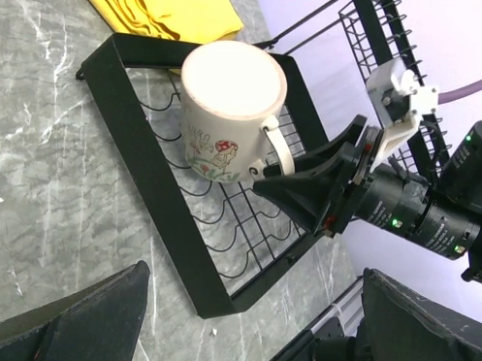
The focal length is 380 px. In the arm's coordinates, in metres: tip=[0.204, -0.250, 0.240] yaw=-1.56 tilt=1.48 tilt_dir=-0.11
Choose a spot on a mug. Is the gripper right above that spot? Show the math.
Mug: at (235, 85)
Spot straight below the gripper: (8, 351)
Error right in the picture ≈ 0.058 m
Error up in the picture ≈ 0.232 m
Picture right, in the arm's axes = (cos(yaw), sin(yaw)) = (cos(-1.56), sin(-1.56)) = (0.011, -1.000)
Picture up, in the arm's axes = (-sin(yaw), cos(yaw)) = (1.000, 0.011)
Move = error right × picture right + error up × picture up = 0.058 × (0.011, -1.000) + 0.232 × (1.000, 0.011) = (0.233, -0.055) m
New position = tip + move = (0.204, -0.250) + (0.233, -0.055) = (0.437, -0.305) m
Length of the move = √(0.233² + (-0.055)²) = 0.239 m
Lined up (within 0.02 m)? 0.239 ≥ 0.02, so no
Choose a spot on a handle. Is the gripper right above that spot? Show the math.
Handle: at (272, 124)
Spot straight below the gripper: (8, 351)
Error right in the picture ≈ 0.096 m
Error up in the picture ≈ 0.205 m
Picture right, in the arm's axes = (cos(yaw), sin(yaw)) = (cos(-1.56), sin(-1.56)) = (0.011, -1.000)
Picture up, in the arm's axes = (-sin(yaw), cos(yaw)) = (1.000, 0.011)
Move = error right × picture right + error up × picture up = 0.096 × (0.011, -1.000) + 0.205 × (1.000, 0.011) = (0.206, -0.094) m
New position = tip + move = (0.204, -0.250) + (0.206, -0.094) = (0.410, -0.344) m
Length of the move = √(0.206² + (-0.094)²) = 0.226 m
Lined up (within 0.02 m)? 0.226 ≥ 0.02, so no
